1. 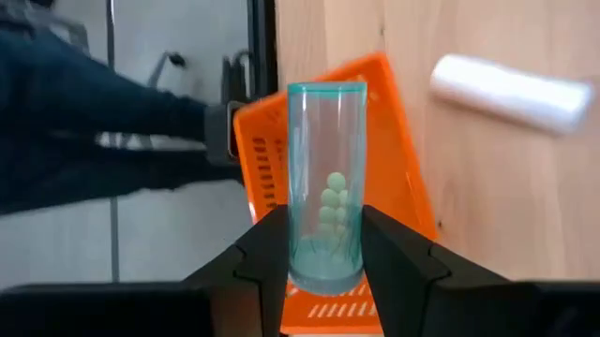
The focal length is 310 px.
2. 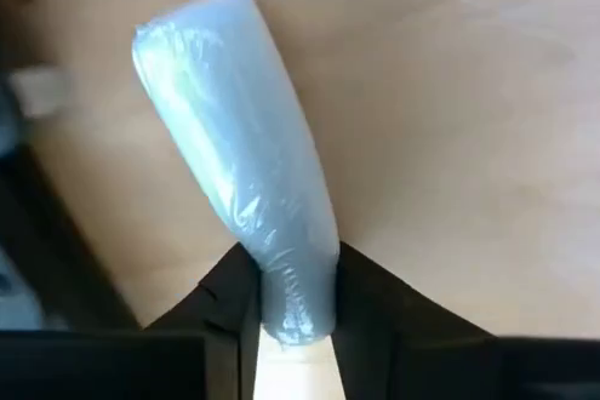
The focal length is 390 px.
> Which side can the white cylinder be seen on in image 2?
left
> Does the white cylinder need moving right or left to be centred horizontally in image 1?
left
